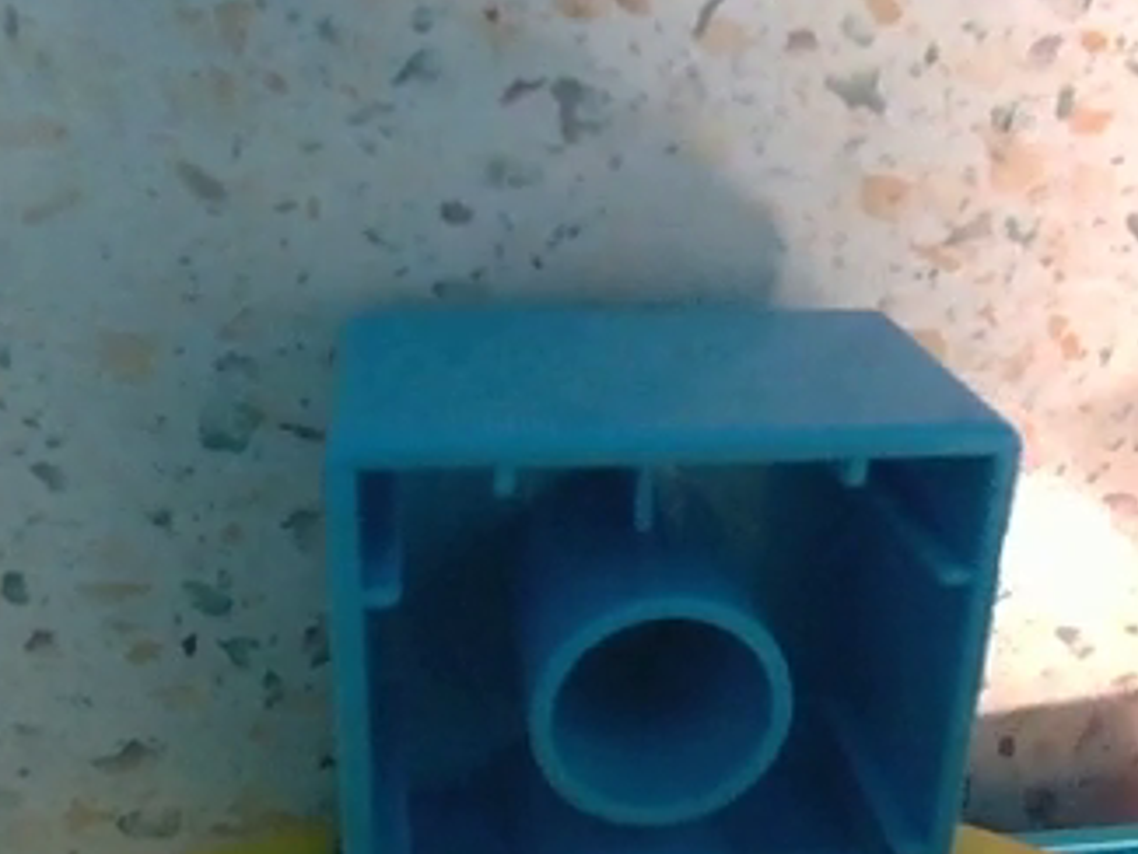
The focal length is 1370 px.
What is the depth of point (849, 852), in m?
0.081
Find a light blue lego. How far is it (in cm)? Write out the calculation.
Location: (663, 554)
Edge pixels: (341, 771), (961, 771)
Apparent size = 961 - 341 = 620 px
Actual size: about 3.2 cm
Distance from the camera = focal length * actual size / apparent size = 1370 * 3.2 / 620 = 7.1 cm
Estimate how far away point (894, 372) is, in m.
0.073
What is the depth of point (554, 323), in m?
0.079
